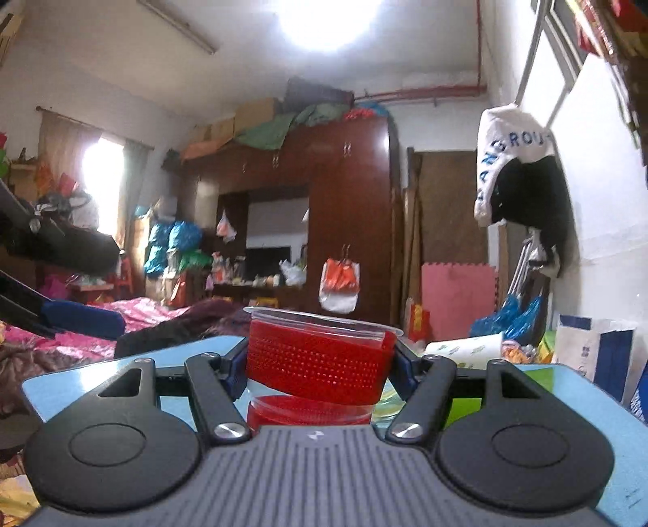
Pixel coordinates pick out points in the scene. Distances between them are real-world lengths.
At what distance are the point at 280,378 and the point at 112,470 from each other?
79 millimetres

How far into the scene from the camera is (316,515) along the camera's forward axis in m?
0.037

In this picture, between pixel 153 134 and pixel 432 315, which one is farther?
pixel 153 134

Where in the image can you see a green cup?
(466,405)

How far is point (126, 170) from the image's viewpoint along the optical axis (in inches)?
128.91

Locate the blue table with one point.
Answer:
(61, 381)

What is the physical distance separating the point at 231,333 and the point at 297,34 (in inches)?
113.30

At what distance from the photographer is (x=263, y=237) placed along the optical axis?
141.86 inches

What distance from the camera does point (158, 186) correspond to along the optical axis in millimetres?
3736

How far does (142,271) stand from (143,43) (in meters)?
2.736

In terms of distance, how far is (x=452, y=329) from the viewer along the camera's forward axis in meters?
2.573

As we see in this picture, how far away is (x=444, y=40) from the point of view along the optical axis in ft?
7.123

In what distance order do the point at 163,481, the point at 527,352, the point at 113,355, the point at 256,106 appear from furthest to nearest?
the point at 256,106 → the point at 527,352 → the point at 113,355 → the point at 163,481

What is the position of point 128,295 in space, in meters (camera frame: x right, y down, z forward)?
(-2.239, 0.259, 3.004)

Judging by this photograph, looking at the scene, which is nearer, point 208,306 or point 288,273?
point 208,306

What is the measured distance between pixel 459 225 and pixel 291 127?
78.47 inches

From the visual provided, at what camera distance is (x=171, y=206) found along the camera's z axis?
3647mm

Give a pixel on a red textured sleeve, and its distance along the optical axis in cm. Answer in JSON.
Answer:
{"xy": [318, 363], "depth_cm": 10.9}

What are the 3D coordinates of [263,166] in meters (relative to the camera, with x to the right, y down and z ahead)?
(-0.621, -1.155, 3.081)

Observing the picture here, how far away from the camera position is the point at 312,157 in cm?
283.0

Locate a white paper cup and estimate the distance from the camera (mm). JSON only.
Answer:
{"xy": [466, 349], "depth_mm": 266}
